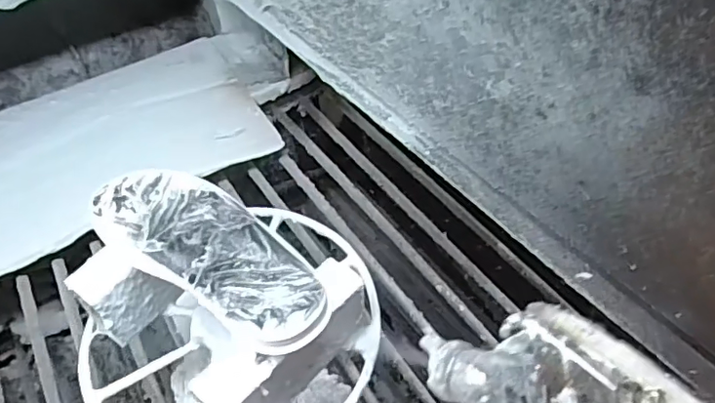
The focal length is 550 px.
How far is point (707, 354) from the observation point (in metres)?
0.578

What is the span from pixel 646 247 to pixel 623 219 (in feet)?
0.120

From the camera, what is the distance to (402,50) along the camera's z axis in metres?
0.804

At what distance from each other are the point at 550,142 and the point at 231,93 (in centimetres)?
76.9

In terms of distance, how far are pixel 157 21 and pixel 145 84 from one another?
0.591 metres

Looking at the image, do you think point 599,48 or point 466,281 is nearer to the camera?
point 599,48

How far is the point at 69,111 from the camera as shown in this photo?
1.156 metres

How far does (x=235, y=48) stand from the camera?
131.4 cm

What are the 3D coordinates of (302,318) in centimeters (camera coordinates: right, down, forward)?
(-3.8, 8.0, 37.7)

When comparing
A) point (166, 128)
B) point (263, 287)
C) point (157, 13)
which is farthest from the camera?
point (157, 13)

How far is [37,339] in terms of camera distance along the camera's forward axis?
0.879 meters

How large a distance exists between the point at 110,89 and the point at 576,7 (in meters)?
1.031

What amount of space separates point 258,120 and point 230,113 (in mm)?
64

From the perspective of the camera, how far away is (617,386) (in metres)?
0.237

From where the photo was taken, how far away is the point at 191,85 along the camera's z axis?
3.970 ft

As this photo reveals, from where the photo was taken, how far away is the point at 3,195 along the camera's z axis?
1.003 m

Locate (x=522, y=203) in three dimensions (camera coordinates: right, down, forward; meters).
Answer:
(0.218, 0.003, 0.725)

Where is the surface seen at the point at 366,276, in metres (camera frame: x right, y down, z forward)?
(0.009, 0.075, 0.551)

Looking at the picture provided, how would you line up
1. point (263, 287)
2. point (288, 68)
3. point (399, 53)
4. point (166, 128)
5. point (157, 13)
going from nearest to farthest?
point (263, 287) → point (399, 53) → point (166, 128) → point (288, 68) → point (157, 13)

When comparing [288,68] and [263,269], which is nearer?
[263,269]

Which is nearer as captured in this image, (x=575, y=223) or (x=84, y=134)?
(x=575, y=223)

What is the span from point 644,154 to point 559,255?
0.687 ft

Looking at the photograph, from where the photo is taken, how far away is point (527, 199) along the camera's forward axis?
0.713 meters
